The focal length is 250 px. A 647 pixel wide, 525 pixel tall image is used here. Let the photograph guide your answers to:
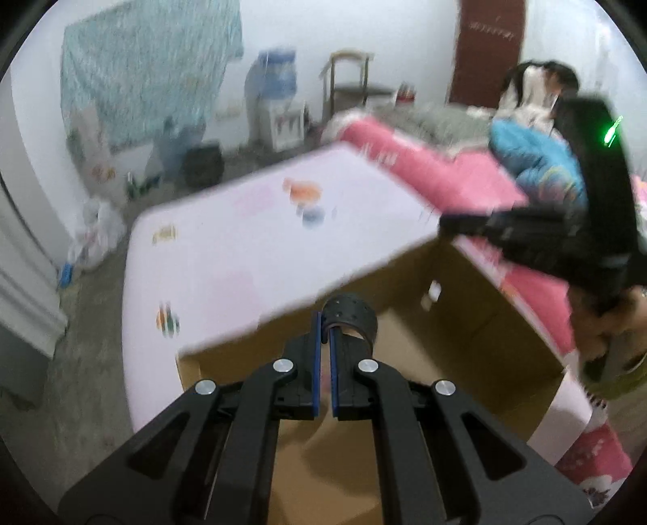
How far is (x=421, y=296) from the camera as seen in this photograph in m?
0.34

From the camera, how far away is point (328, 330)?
109mm

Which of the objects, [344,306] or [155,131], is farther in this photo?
[155,131]

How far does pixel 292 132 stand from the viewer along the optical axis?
5.469 feet

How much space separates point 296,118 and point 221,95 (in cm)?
58.9

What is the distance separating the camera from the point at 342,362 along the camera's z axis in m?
0.09

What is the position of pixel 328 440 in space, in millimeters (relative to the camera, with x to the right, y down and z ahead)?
(3, 198, 217)

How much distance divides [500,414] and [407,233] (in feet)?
1.04

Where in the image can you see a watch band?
(352, 319)

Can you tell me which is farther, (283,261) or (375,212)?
(375,212)

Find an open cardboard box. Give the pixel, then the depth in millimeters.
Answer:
(465, 323), 275 millimeters

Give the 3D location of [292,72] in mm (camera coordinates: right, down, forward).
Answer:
(-222, -1251, 1327)

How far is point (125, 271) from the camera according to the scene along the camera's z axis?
373 mm

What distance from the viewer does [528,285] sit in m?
0.32

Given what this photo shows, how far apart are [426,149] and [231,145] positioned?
1.60m

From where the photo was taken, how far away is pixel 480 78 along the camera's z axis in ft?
5.95

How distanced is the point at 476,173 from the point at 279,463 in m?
0.70

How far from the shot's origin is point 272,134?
1587mm
